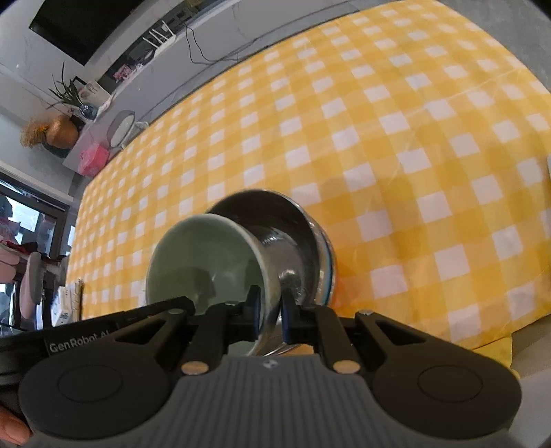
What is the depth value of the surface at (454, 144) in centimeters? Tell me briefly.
Roughly 21.4 centimetres.
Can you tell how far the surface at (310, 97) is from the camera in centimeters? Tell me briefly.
Somewhere near 33.3 centimetres.
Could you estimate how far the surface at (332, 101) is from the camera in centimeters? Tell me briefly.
Looks like 31.1 centimetres.
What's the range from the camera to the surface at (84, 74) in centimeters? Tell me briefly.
I'd estimate 137.5 centimetres.
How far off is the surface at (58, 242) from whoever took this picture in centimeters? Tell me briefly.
It's about 192.7 centimetres away.
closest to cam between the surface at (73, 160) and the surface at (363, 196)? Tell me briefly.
The surface at (363, 196), I think.
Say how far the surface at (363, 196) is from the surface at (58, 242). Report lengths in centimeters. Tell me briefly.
About 278.9 centimetres apart.
